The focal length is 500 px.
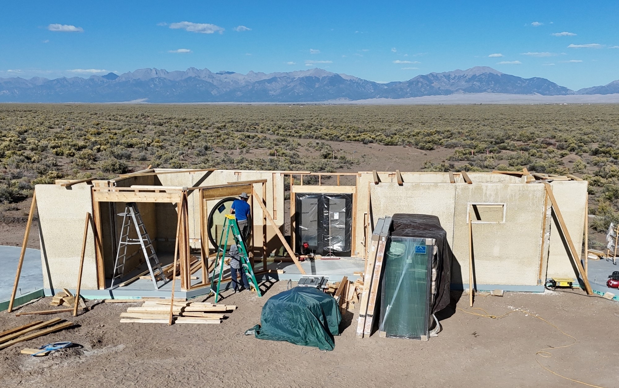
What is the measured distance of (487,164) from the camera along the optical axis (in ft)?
103

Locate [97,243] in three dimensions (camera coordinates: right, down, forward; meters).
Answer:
(-4.70, 1.10, 10.99)

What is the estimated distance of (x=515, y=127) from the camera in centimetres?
5675

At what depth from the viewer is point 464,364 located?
8289mm

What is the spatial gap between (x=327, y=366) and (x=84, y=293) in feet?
20.0

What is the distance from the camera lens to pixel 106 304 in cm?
1082

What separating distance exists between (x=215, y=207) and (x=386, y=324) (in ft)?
17.0

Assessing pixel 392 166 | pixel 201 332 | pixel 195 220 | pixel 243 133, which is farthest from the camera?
pixel 243 133

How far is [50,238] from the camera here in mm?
11023

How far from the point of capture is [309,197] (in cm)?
1354

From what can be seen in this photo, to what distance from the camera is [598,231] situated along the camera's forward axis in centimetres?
1711

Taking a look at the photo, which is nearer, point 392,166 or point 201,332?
point 201,332

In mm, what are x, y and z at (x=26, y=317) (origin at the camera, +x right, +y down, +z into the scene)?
(-5762, 2511, 10070)

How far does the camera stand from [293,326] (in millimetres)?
8992

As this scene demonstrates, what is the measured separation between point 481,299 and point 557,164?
23263 millimetres

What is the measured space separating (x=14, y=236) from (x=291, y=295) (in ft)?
38.7

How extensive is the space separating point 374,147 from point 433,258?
32.8 m

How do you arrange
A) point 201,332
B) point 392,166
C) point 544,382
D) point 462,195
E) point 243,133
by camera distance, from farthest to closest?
point 243,133 → point 392,166 → point 462,195 → point 201,332 → point 544,382

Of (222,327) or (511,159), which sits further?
(511,159)

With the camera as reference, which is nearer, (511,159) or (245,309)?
(245,309)

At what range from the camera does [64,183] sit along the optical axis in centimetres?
1070

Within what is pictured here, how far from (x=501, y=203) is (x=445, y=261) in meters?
2.61

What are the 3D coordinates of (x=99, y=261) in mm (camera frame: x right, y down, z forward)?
(-4711, 1518, 11094)
